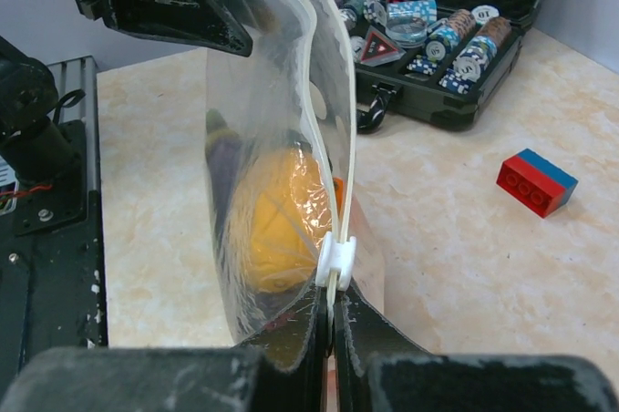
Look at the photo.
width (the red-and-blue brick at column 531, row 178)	4.8 centimetres
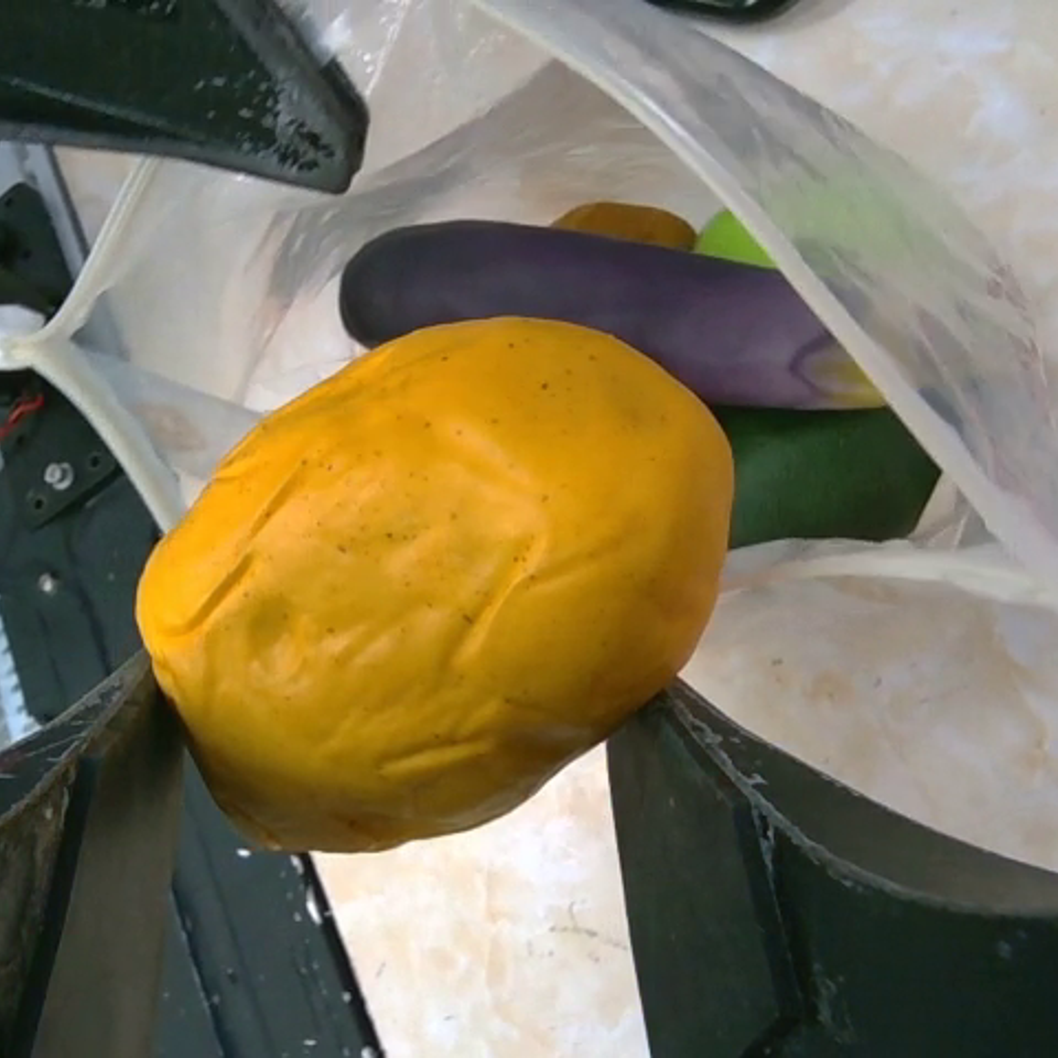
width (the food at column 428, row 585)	7.4 centimetres
